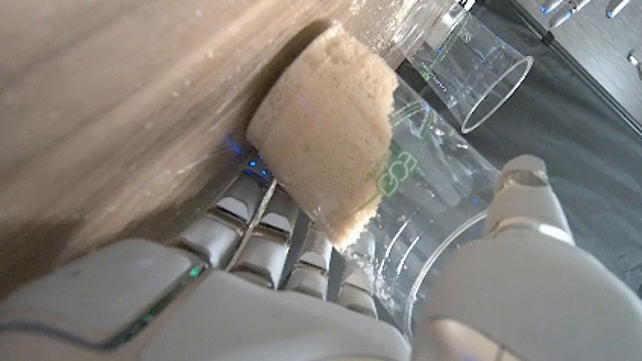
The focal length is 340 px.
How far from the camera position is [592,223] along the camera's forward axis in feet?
2.696

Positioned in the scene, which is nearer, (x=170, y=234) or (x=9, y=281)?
(x=9, y=281)

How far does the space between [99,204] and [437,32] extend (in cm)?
35.6

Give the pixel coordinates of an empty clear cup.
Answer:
(478,72)

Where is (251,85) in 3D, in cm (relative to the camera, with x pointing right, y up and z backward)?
(-2.4, 3.0, -12.4)

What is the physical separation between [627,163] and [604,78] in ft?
4.049

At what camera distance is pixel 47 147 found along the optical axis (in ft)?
0.216

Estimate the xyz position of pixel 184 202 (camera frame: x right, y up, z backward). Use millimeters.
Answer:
(-57, -9, -147)

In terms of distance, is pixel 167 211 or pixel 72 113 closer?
pixel 72 113

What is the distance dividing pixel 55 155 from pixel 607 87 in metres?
2.495

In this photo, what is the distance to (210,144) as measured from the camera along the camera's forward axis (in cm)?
13.0

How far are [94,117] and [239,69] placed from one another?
4.8 cm

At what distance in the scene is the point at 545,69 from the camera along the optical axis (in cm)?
96.3

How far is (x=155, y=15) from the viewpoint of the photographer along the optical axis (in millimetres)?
67

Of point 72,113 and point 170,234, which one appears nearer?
point 72,113

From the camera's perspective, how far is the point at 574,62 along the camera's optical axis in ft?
3.283

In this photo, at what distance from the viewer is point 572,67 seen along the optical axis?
0.993m

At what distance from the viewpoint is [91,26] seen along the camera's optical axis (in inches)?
2.26
